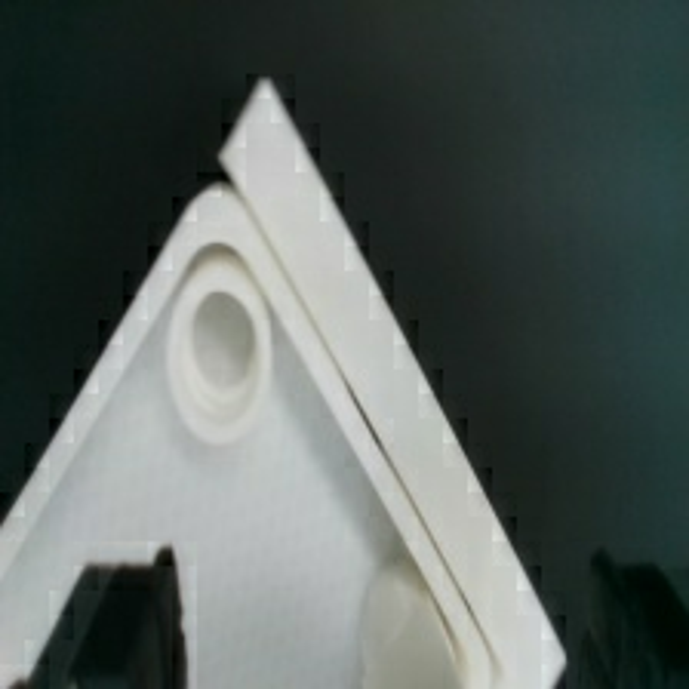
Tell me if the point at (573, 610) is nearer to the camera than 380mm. Yes.
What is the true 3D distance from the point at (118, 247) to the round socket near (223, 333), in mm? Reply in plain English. I get 40mm.
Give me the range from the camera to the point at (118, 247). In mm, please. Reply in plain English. 174mm or so.
